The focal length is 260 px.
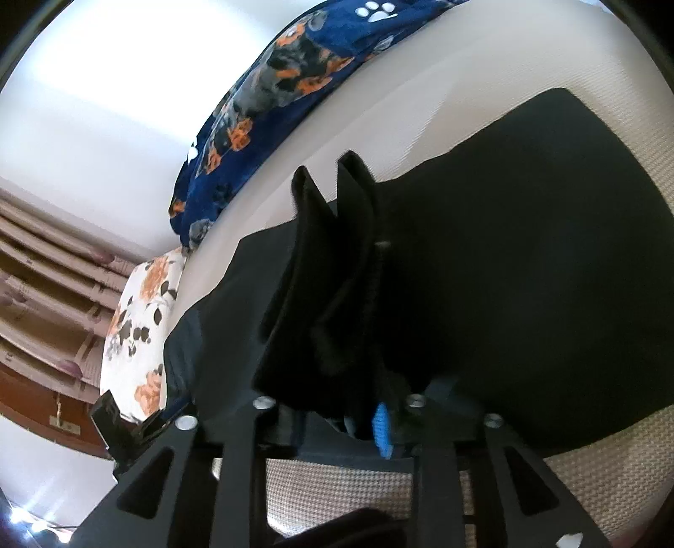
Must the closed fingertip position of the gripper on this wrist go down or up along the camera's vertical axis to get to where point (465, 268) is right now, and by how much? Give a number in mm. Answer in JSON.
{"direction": "up", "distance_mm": 44}

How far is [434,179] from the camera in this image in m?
0.143

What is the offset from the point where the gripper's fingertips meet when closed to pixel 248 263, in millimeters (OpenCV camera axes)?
(-100, -60, 162)

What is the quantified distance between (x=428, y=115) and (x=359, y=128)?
0.094 meters

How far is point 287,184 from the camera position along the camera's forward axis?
341 millimetres

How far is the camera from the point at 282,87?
330mm

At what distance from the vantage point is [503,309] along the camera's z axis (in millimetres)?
98

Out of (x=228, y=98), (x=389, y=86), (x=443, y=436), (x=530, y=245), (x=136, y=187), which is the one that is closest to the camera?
(x=443, y=436)

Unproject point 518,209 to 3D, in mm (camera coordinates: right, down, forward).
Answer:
(94, -38, 103)

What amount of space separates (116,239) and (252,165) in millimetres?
854

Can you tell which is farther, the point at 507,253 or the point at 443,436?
the point at 507,253

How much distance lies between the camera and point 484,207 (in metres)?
0.116

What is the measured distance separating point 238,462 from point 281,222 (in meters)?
0.289

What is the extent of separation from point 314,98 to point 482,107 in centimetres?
31.3

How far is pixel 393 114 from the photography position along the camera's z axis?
23.4 centimetres

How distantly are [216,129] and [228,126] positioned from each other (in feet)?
0.160

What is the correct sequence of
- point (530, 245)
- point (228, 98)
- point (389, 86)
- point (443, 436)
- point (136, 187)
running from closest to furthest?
point (443, 436), point (530, 245), point (389, 86), point (228, 98), point (136, 187)

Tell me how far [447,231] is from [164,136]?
731 mm

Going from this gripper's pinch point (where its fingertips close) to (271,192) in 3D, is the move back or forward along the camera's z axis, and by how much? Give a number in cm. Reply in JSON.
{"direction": "forward", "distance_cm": 24.0}

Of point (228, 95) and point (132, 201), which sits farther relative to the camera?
point (132, 201)

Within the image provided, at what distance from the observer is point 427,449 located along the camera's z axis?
0.056 metres

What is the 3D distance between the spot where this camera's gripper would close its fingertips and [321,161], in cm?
25.4

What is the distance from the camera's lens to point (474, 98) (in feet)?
0.529

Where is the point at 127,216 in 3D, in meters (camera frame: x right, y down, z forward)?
(-0.771, -0.251, 0.715)

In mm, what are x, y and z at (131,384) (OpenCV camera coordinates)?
(-629, 312, 571)

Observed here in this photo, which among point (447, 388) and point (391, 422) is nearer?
point (391, 422)

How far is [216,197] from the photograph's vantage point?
49.4 cm
